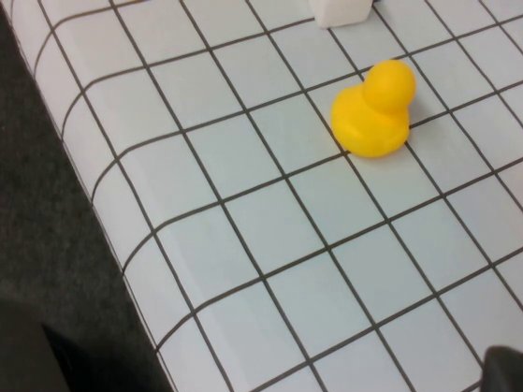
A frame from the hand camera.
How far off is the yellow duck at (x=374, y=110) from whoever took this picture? 38.1 cm.
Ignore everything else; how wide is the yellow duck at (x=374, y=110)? 5.3 cm.
